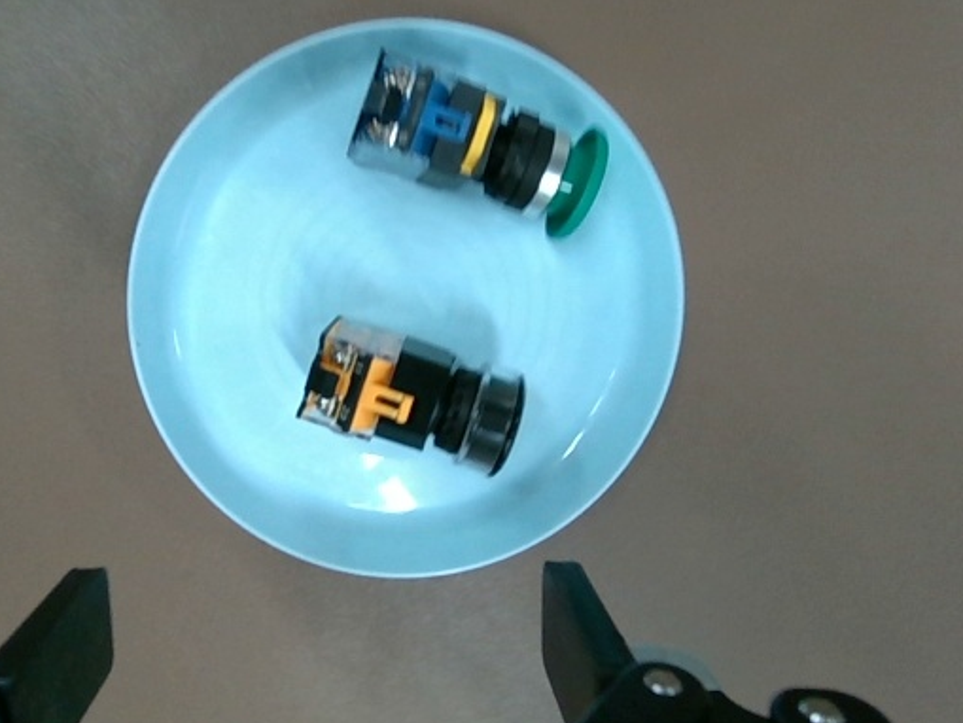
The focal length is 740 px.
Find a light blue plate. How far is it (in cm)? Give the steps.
Pixel: (267, 237)
Opposite edges: (405, 19), (405, 576)
Apparent size = 576 - 19 = 557 px
Real size ≈ 18.5 cm
Distance from the camera = focal length × real size / apparent size = 740 × 18.5 / 557 = 24.6 cm
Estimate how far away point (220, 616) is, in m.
0.267
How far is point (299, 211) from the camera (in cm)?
25.3
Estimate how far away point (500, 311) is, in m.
0.262
